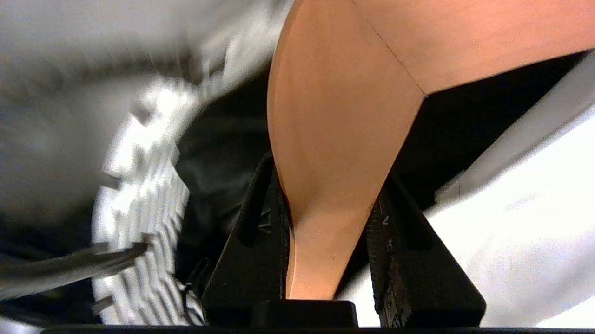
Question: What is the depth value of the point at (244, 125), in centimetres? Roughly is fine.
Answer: The camera is 15 cm from the point at (244, 125).

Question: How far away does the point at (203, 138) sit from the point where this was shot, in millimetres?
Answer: 152 mm from the camera.

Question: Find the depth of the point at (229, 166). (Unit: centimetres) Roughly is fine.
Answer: The depth is 17 cm.

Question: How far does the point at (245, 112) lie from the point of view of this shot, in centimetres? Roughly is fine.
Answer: It's about 15 cm away.

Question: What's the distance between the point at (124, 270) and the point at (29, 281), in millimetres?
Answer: About 49 mm apart.

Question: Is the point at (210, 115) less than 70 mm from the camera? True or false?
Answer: false

